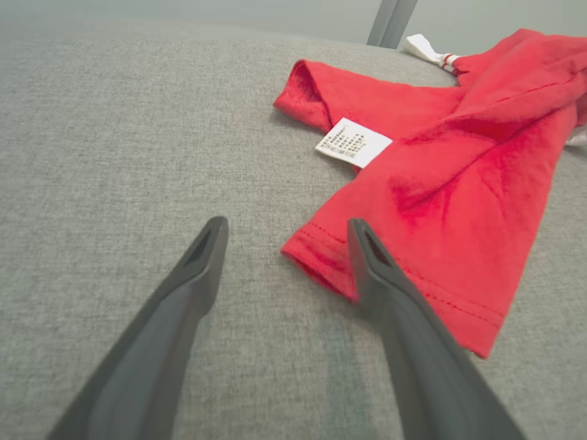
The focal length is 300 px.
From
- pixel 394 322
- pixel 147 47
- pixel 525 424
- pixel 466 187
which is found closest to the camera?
pixel 394 322

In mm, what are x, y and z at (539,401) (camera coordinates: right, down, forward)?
(90, 67, 110)

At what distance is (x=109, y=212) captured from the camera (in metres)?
0.12

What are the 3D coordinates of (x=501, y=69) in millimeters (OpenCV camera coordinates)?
(134, -97, 189)

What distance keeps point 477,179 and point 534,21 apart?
732mm

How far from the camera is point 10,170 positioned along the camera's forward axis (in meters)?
0.12

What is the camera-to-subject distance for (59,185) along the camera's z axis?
0.12 metres

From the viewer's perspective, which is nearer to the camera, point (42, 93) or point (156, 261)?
point (156, 261)

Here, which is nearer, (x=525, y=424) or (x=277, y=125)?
(x=525, y=424)

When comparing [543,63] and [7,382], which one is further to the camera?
[543,63]

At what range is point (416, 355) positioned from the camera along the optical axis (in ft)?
0.21

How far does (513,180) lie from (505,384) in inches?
3.95

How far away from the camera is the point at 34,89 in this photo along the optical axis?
0.513ft

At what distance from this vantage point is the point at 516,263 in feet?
0.44

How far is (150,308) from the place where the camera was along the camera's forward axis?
6.8 cm

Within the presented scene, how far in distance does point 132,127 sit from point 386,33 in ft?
2.03

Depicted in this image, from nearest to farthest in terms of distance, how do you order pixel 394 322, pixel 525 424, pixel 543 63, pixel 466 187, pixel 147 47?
1. pixel 394 322
2. pixel 525 424
3. pixel 466 187
4. pixel 543 63
5. pixel 147 47

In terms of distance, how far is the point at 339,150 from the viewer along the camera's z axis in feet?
0.52

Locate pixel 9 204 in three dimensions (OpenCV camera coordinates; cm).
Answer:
(-11.6, -0.6, 11.2)

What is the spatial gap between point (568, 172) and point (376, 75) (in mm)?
153

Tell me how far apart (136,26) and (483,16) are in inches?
26.77

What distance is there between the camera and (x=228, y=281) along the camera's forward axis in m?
0.11

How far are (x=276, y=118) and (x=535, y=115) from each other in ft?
0.48
